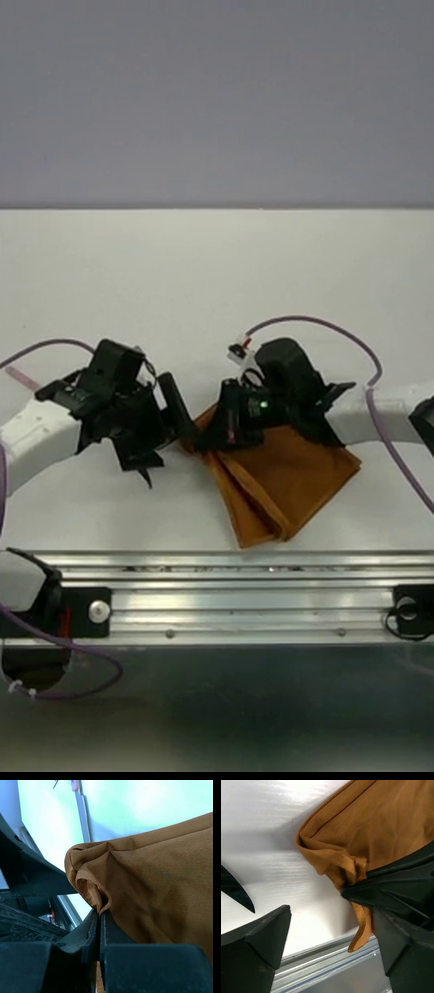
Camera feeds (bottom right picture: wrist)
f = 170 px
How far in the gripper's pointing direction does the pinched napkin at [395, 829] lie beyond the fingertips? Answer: 114 mm.
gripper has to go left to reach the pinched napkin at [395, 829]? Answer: No.
